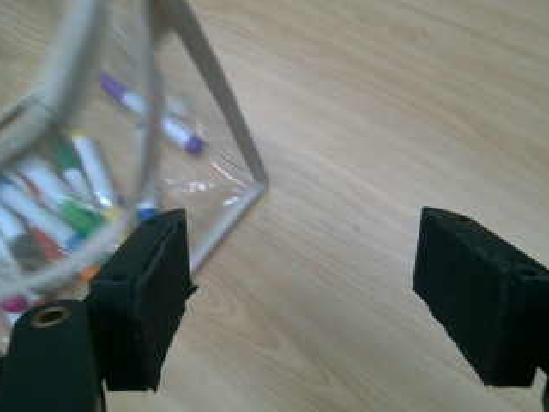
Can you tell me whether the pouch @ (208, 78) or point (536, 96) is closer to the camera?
The pouch @ (208, 78)
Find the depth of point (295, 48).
About 36.0 centimeters
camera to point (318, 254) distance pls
About 27.4 centimeters
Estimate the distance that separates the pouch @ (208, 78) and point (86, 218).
About 16.3 centimeters
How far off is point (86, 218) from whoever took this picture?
About 28.3 centimeters
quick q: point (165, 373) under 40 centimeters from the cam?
Yes
